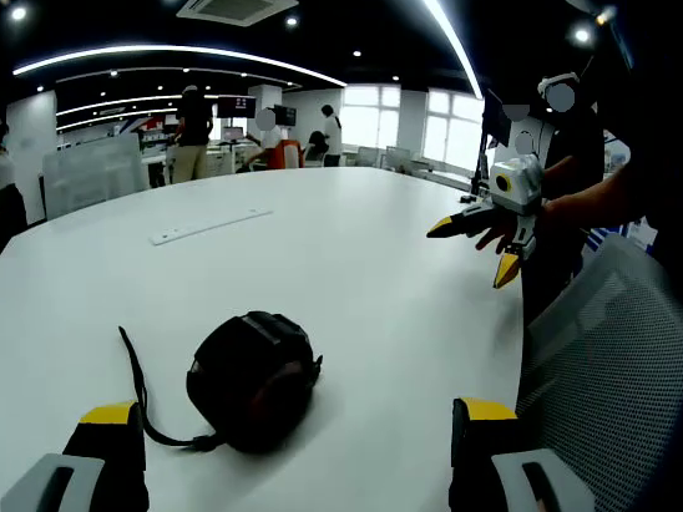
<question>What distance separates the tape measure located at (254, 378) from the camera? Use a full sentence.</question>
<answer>Relative to the camera, the tape measure located at (254, 378) sits at a depth of 4.9 in.</answer>
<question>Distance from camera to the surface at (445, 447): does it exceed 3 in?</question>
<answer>Yes.</answer>
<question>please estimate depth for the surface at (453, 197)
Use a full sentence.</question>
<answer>From the lens, the surface at (453, 197) is about 45.4 in away.</answer>
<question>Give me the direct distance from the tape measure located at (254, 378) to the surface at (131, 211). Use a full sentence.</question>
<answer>The distance separating the tape measure located at (254, 378) and the surface at (131, 211) is roughly 28.6 in.</answer>
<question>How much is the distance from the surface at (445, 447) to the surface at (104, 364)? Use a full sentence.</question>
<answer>The surface at (445, 447) and the surface at (104, 364) are 12.6 in apart.</answer>
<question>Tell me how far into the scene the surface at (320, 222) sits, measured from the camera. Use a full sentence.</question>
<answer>The surface at (320, 222) lies at roughly 22.5 in from the camera.</answer>
